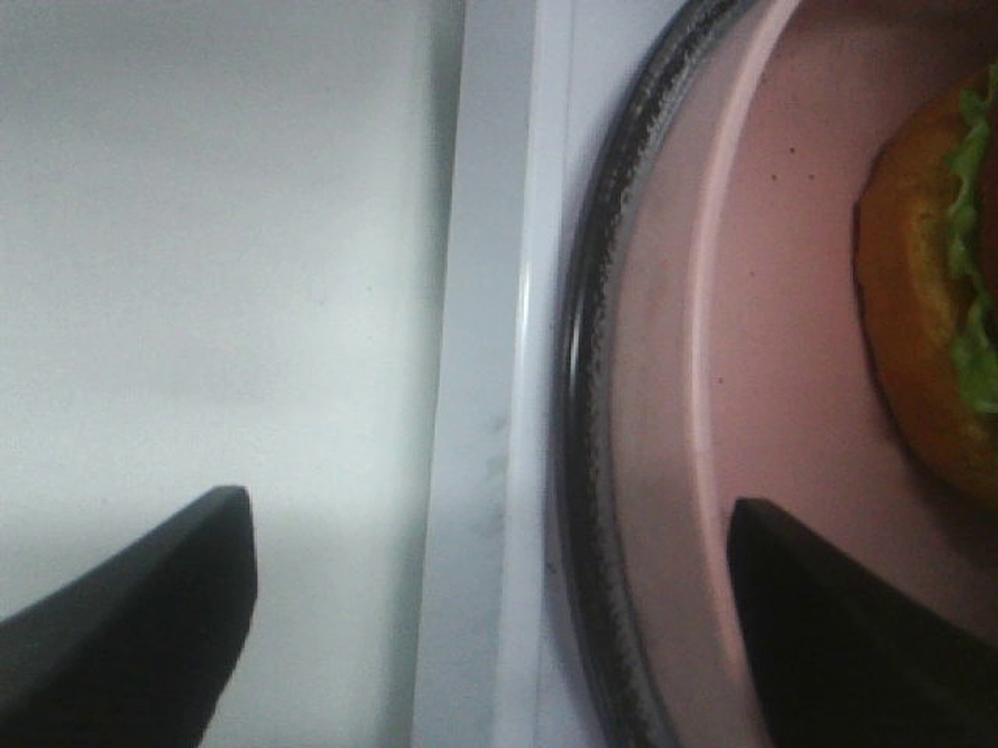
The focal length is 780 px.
Lining my fingers up with the burger takes a sideways move of three inches to the right.
The image puts the plate at pixel <746, 112> at a depth of four inches.
Measured against the claw, the plate at pixel <746, 112> lies right.
The remaining forward travel before the fingers are even with the burger is two inches.
